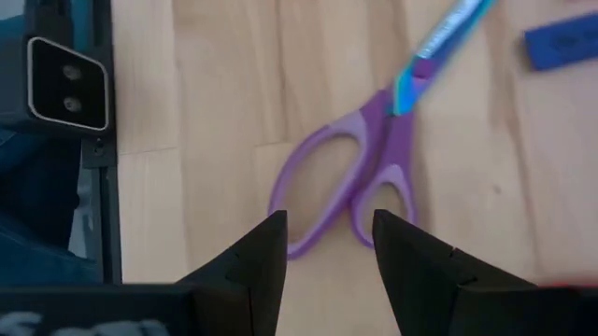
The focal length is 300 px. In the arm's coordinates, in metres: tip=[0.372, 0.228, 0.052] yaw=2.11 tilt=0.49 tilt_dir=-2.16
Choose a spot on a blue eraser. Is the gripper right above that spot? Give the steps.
Blue eraser: at (562, 43)
Spot straight below the gripper: (343, 213)
Gap right in the picture ~ 0.107 m
Gap up in the picture ~ 0.083 m
Picture right, in the arm's axes = (cos(yaw), sin(yaw)) = (cos(2.11), sin(2.11)) = (-0.513, 0.858)
Picture up, in the arm's axes = (-sin(yaw), cos(yaw)) = (-0.858, -0.513)
Move = gap right * picture right + gap up * picture up = 0.107 * (-0.513, 0.858) + 0.083 * (-0.858, -0.513) = (-0.126, 0.049) m
Target = tip + move = (0.372, 0.228) + (-0.126, 0.049) = (0.246, 0.277) m
Length of the move = sqrt((-0.126)**2 + 0.049**2) = 0.135 m
Lined up (within 0.02 m)? 0.135 >= 0.02, so no
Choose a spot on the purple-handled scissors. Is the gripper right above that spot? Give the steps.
Purple-handled scissors: at (378, 124)
Spot straight below the gripper: (343, 213)
Gap right in the picture ~ 0.020 m
Gap up in the picture ~ 0.047 m
Picture right, in the arm's axes = (cos(yaw), sin(yaw)) = (cos(2.11), sin(2.11)) = (-0.513, 0.858)
Picture up, in the arm's axes = (-sin(yaw), cos(yaw)) = (-0.858, -0.513)
Move = gap right * picture right + gap up * picture up = 0.020 * (-0.513, 0.858) + 0.047 * (-0.858, -0.513) = (-0.051, -0.007) m
Target = tip + move = (0.372, 0.228) + (-0.051, -0.007) = (0.321, 0.221) m
Length of the move = sqrt((-0.051)**2 + (-0.007)**2) = 0.051 m
Lined up (within 0.02 m)? 0.051 >= 0.02, so no
